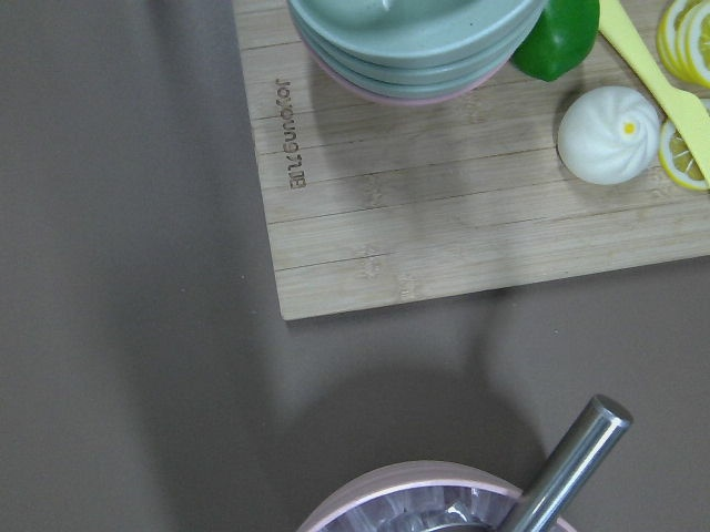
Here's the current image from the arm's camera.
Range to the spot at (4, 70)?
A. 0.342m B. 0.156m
A
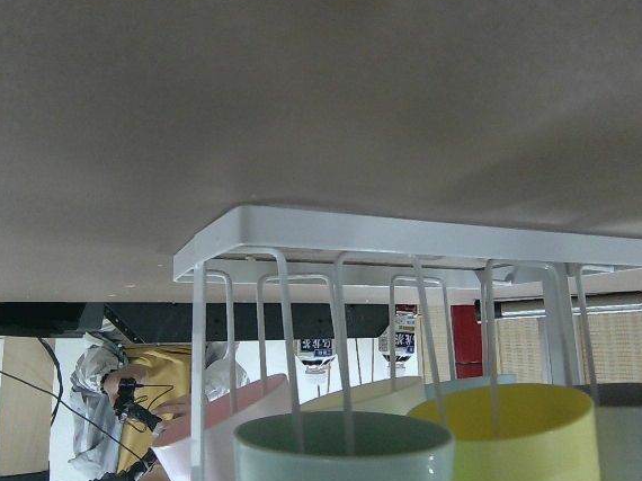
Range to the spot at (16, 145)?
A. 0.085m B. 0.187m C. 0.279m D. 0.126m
D
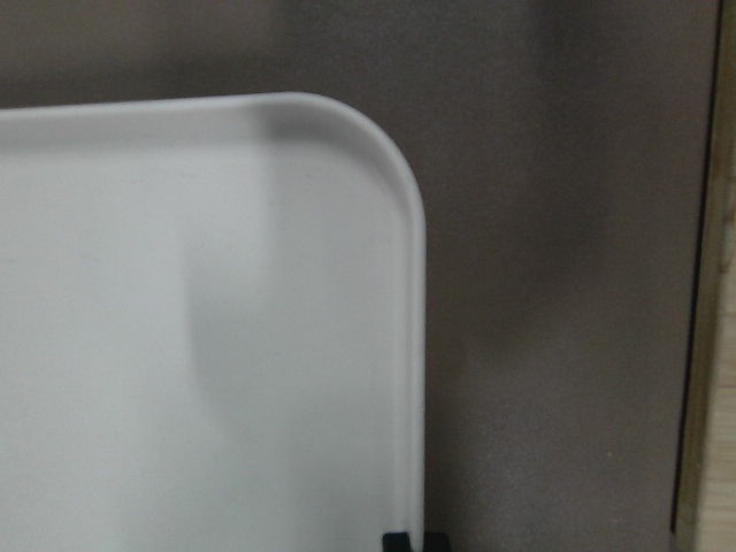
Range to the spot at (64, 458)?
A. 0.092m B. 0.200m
B
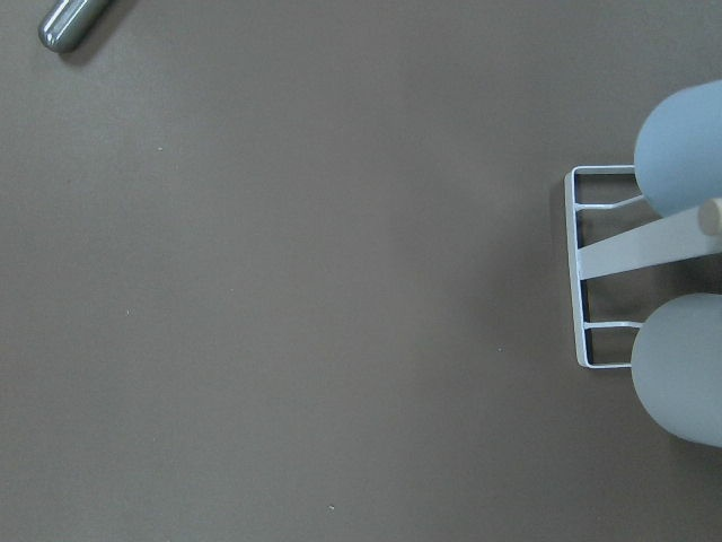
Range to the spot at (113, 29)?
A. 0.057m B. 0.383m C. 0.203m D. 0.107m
B
